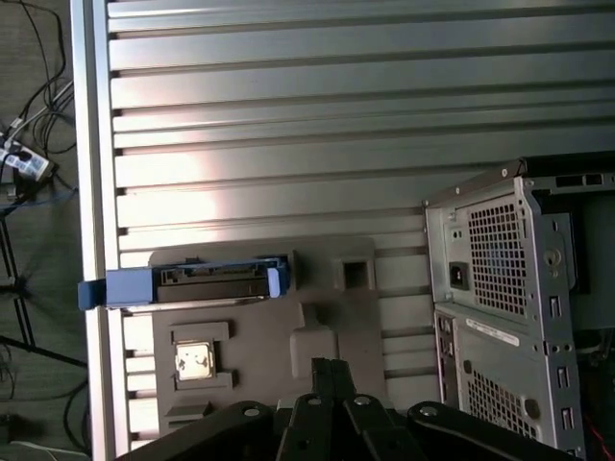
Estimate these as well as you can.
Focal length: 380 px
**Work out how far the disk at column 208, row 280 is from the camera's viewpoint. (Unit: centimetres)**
21.9

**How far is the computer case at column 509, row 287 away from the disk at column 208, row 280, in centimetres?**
20.1

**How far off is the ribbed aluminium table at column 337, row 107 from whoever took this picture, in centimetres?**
38.1

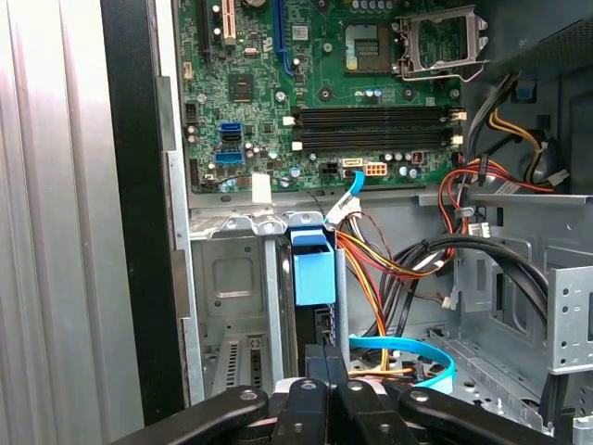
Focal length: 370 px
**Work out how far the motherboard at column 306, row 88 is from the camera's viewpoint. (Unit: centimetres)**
31.6

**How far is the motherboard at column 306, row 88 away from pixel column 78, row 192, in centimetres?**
21.9

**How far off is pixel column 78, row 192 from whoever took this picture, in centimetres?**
31.8

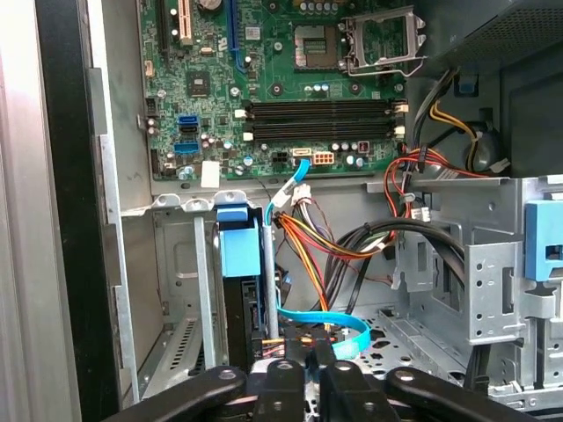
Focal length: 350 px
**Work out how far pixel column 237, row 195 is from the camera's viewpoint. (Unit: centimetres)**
18.8

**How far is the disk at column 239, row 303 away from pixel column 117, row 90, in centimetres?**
18.2

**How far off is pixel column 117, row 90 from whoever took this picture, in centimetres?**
25.6

